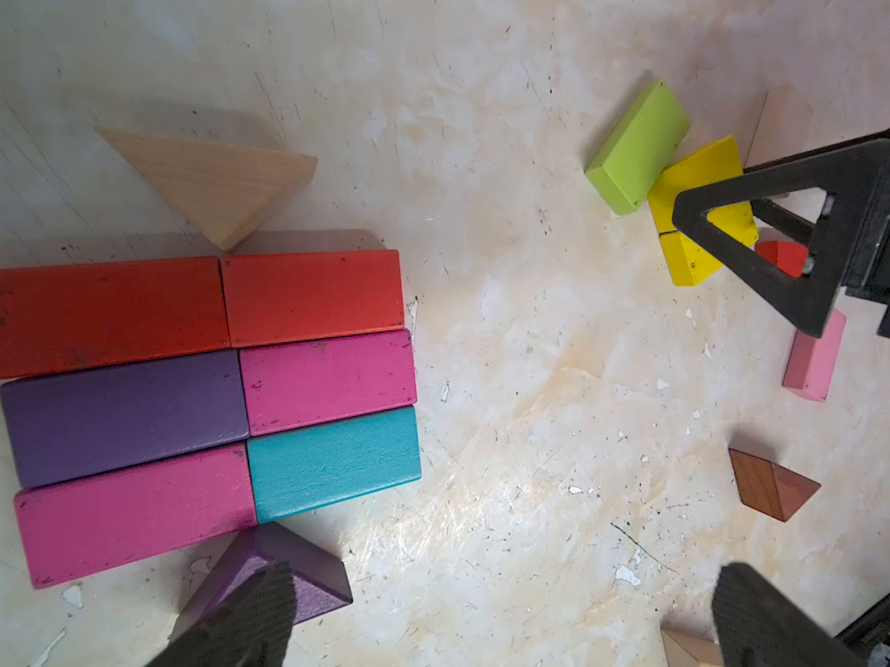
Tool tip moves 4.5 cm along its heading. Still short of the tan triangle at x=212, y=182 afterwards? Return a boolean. true
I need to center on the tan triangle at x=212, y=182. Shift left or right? left
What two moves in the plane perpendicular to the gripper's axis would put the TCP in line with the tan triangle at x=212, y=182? 8.4 cm left and 6.7 cm up
